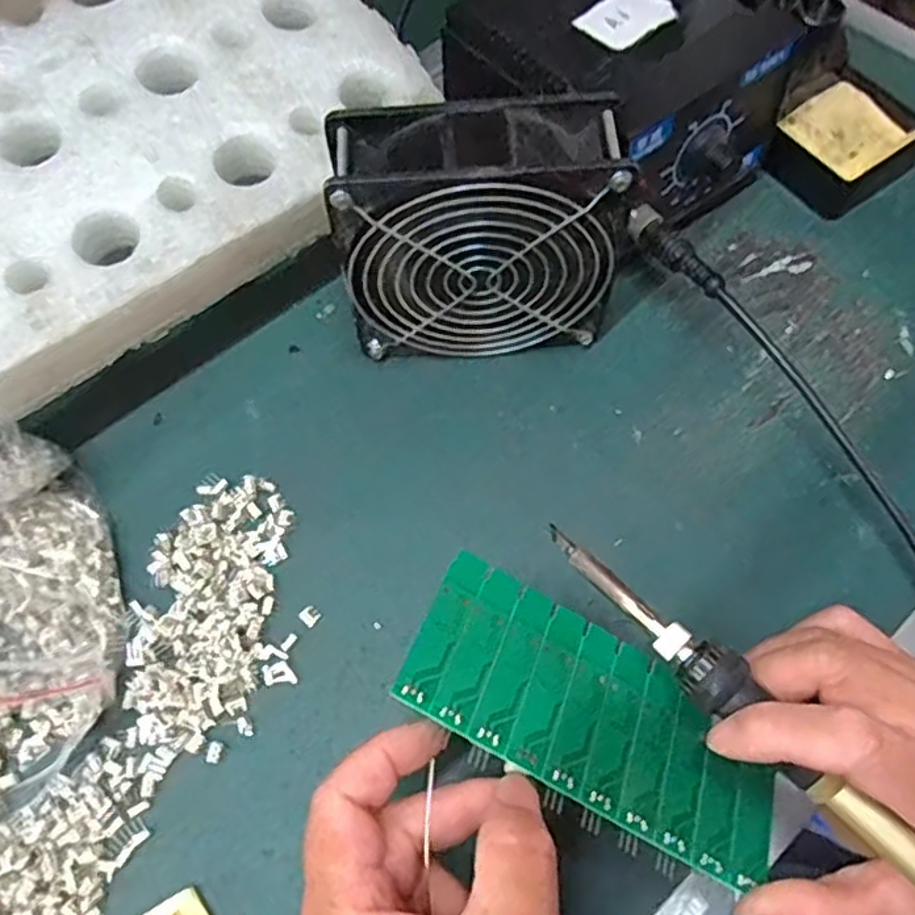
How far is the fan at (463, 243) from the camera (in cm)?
33.7
